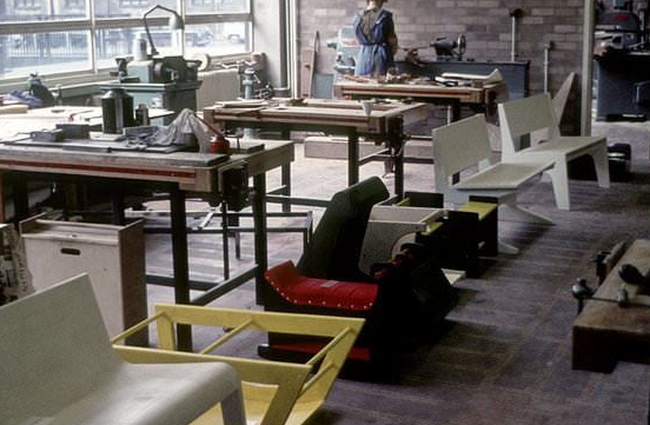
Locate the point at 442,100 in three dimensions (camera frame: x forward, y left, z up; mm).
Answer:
(7540, -936, 894)

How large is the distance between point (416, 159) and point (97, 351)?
569cm

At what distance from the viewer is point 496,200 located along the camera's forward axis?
597 cm

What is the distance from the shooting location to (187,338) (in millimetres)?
4185

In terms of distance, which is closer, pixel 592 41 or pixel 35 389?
pixel 35 389

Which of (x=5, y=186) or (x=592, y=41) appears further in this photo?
(x=592, y=41)

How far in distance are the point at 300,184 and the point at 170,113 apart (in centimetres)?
197

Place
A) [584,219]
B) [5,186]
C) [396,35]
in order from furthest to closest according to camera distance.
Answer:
[396,35]
[584,219]
[5,186]

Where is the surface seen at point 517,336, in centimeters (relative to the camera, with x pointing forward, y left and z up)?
(441, -89, -57)

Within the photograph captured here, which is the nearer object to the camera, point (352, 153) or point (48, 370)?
point (48, 370)

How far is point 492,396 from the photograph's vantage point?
12.3 ft

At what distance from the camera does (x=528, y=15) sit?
357 inches

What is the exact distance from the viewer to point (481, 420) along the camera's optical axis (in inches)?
139

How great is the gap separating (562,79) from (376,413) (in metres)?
6.21

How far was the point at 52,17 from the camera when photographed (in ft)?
25.0

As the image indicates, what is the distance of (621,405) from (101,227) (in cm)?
223

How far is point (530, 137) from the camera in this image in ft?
29.4

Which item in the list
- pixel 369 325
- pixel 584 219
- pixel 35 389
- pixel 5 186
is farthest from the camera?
pixel 584 219

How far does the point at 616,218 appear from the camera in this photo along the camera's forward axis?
6.72 metres

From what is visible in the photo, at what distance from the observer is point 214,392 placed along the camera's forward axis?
2.48 metres

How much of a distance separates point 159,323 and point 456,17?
6556 mm

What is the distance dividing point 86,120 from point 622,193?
14.1 feet

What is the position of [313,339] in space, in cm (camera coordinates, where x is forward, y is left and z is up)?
(400, 5, -53)
